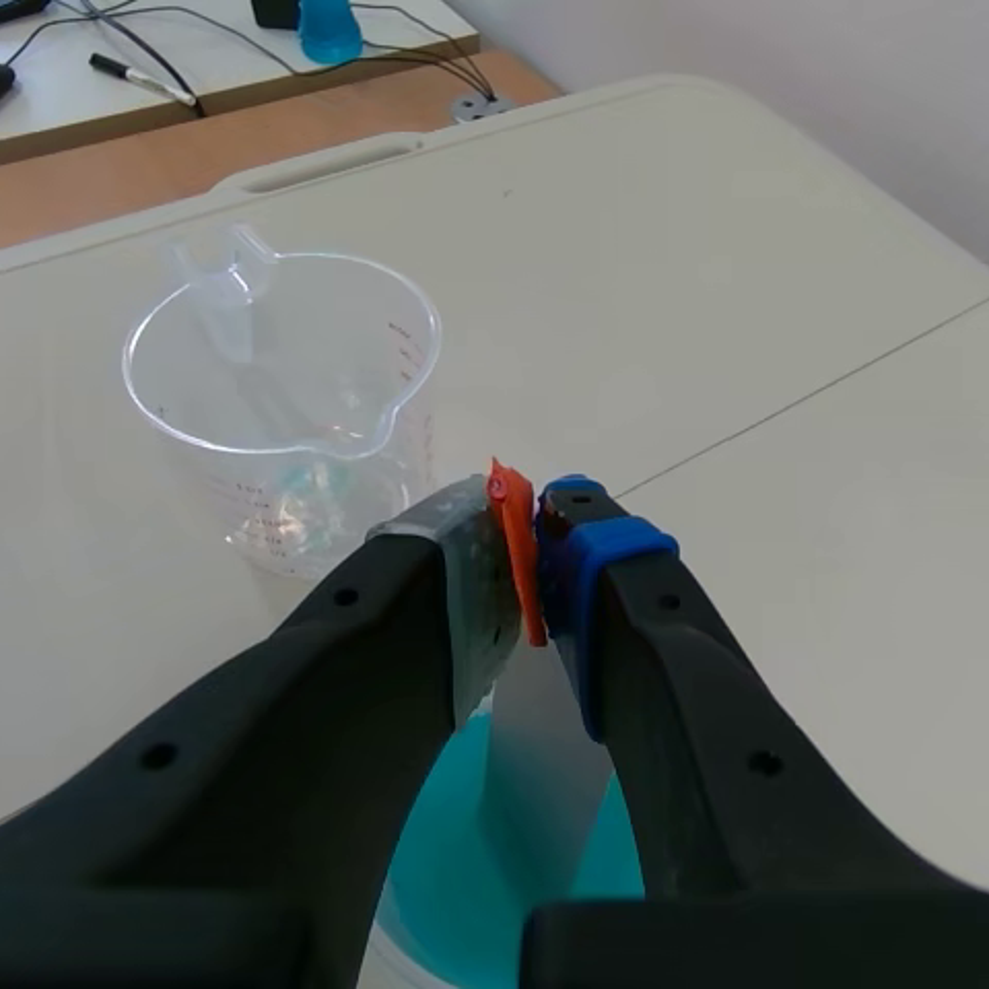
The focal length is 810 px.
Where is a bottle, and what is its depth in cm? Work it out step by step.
Position in the image: (343, 42)
Edge pixels: (299, 31), (359, 31)
Apparent span = 359 - 299 = 60 px
Real span: about 6.5 cm
Depth = focal length * real span / apparent span = 810 * 6.5 / 60 = 87.8 cm
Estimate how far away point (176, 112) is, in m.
0.82
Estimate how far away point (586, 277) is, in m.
0.42
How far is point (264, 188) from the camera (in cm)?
44.1
